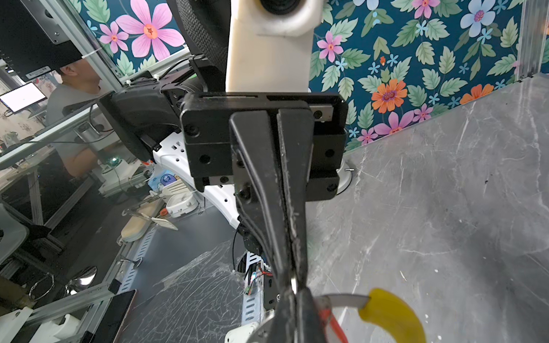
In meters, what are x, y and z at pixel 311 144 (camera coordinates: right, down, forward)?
(0.020, -0.013, 0.125)

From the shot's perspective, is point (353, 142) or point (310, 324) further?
point (353, 142)

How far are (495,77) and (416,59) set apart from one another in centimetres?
25.9

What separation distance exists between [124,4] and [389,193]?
2.306 ft

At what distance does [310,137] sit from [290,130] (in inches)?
0.41

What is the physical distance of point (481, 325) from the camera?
31.6cm

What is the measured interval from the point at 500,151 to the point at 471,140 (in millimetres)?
63

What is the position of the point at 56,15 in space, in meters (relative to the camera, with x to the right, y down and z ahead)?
(-0.454, -0.308, 0.545)

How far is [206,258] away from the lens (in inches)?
24.90

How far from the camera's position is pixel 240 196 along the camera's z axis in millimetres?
146

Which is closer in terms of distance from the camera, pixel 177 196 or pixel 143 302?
pixel 143 302

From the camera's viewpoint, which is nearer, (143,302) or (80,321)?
(143,302)

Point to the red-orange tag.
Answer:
[339, 342]

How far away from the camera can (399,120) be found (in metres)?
0.72

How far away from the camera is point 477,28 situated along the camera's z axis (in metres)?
0.59

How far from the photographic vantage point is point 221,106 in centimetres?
13.6

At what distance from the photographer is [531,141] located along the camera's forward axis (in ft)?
1.50
